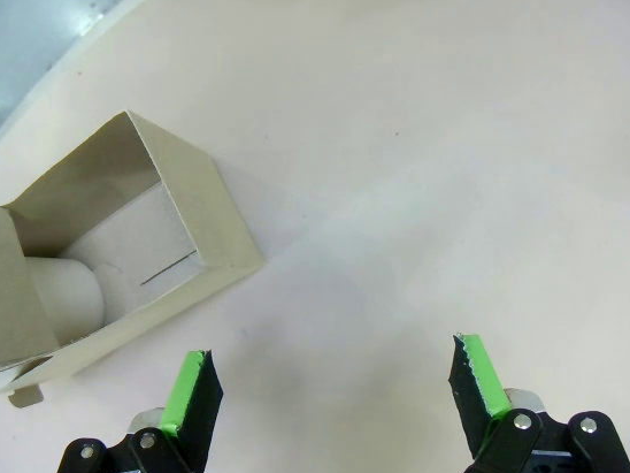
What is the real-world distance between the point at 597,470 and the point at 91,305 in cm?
28.6

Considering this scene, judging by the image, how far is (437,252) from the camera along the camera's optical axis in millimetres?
236

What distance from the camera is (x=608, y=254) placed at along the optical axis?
21.6 centimetres

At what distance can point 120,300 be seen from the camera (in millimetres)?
268

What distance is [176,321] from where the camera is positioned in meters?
0.26

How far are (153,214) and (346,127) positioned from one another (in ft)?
0.46

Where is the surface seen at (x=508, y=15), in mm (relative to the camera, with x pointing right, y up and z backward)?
(135, 156, -243)

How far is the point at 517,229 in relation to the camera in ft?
0.75

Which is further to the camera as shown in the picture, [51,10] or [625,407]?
[51,10]

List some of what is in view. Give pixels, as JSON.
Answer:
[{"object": "cardboard carrier", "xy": [207, 192]}]

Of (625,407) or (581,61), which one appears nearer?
(625,407)

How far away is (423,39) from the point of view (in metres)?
0.25

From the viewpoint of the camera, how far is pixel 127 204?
0.894ft

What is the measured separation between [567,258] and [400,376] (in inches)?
4.92

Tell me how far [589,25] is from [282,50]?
22.8 centimetres

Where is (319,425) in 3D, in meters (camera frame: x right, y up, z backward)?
(0.002, -0.115, -0.237)

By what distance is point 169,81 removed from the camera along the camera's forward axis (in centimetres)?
28.0
